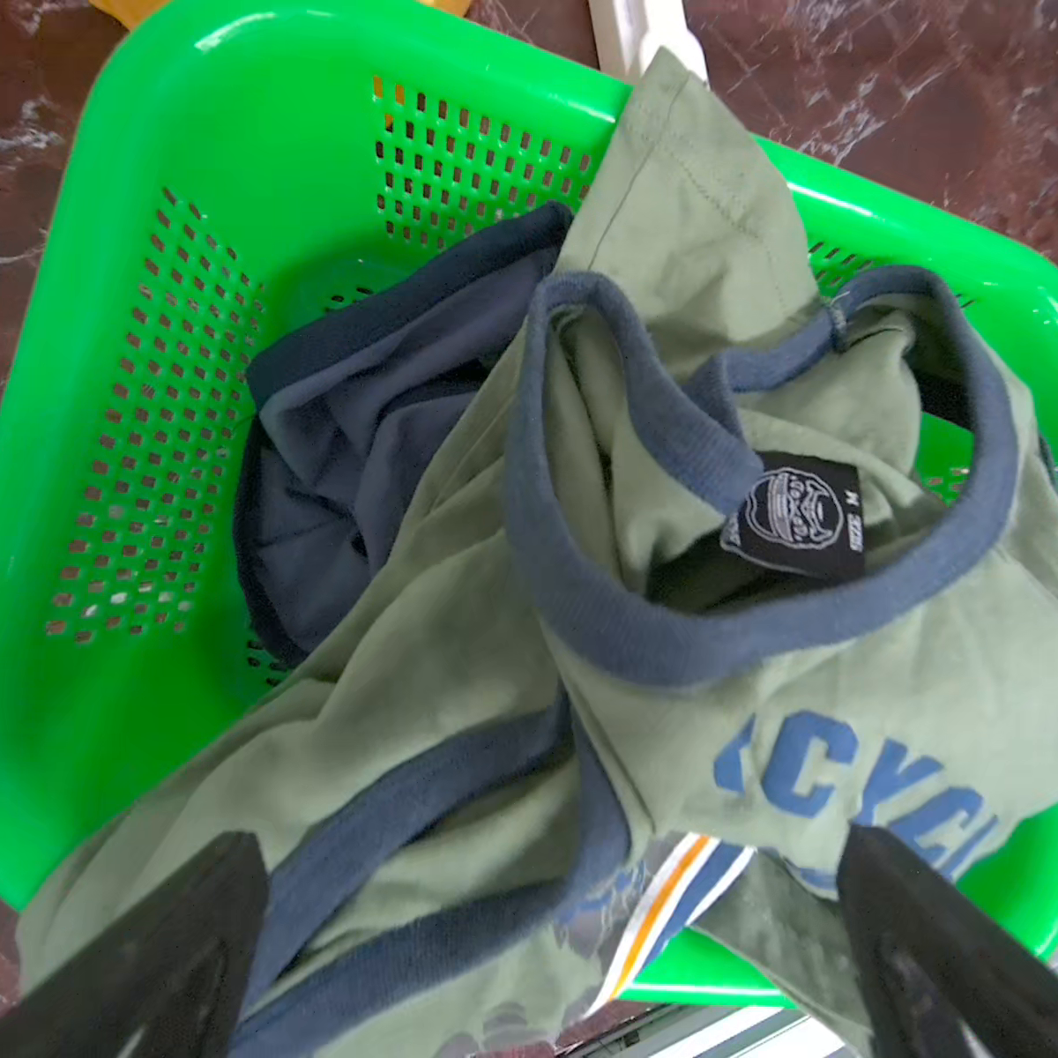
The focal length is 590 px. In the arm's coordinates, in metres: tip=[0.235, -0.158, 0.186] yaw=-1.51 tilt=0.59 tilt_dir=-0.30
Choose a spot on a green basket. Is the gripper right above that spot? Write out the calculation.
Green basket: at (303, 141)
Spot straight below the gripper: (498, 757)
Error right in the picture ≈ -0.061 m
Error up in the picture ≈ 0.185 m
Picture right, in the arm's axes = (cos(yaw), sin(yaw)) = (cos(-1.51), sin(-1.51)) = (0.061, -0.998)
Picture up, in the arm's axes = (-sin(yaw), cos(yaw)) = (0.998, 0.061)
Move = error right × picture right + error up × picture up = -0.061 × (0.061, -0.998) + 0.185 × (0.998, 0.061) = (0.181, 0.072) m
New position = tip + move = (0.235, -0.158) + (0.181, 0.072) = (0.416, -0.086) m
Length of the move = √(0.181² + 0.072²) = 0.195 m
Lined up (within 0.02 m)? 0.195 ≥ 0.02, so no
